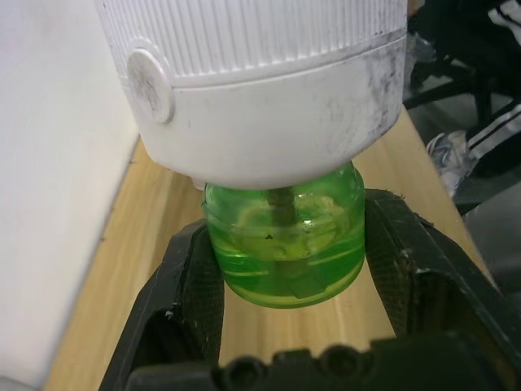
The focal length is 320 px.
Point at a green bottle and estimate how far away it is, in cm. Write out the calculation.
Position in the image: (288, 243)
Endpoints: (214, 251), (363, 229)
Apparent size = sqrt((363 - 214)^2 + (251 - 229)^2) = 151 px
Actual size: about 3.8 cm
Depth = focal length * actual size / apparent size = 320 * 3.8 / 151 = 8.1 cm
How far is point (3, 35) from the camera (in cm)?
22.8
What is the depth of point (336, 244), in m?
0.076
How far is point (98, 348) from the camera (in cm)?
21.4
